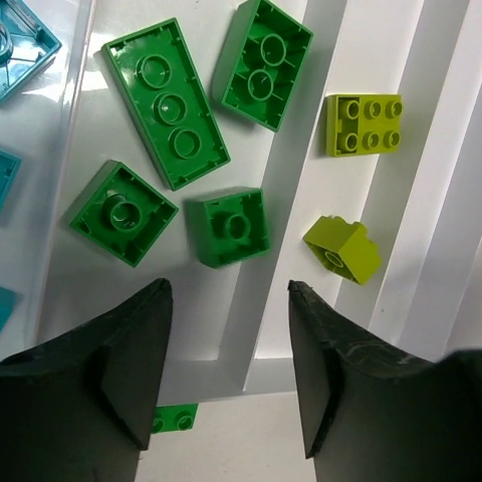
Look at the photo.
Suppose a robot drags the yellow-green lego seen at x=338, y=243 a little to the left. Relative to the image, is that away from the centre or toward the centre? Return JSON.

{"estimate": "toward the centre"}

If a printer prints this photo starting from its bottom edge, which of the yellow-green lego seen at x=338, y=243 or the stray green brick seen at x=267, y=44 gets printed first? Return JSON.

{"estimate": "the yellow-green lego"}

If the photo were a map with north at the top, would the yellow-green lego seen at x=338, y=243 be north of the stray green brick seen at x=267, y=44? Return JSON.

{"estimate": "no"}

Which side of centre, right or left, is the only one the yellow-green lego seen at x=338, y=243 is absent from? Return JSON.

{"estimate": "left"}

